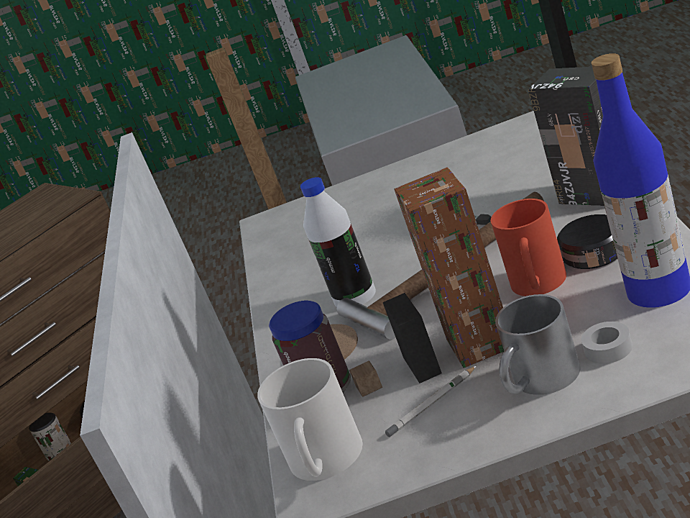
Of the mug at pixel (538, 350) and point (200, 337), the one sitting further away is point (200, 337).
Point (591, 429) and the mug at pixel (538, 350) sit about 0.1 m from each other.
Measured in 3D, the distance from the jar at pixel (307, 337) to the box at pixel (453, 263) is 0.2 m.
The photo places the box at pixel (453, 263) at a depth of 1.3 m.
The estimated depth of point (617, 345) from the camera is 1.2 m.
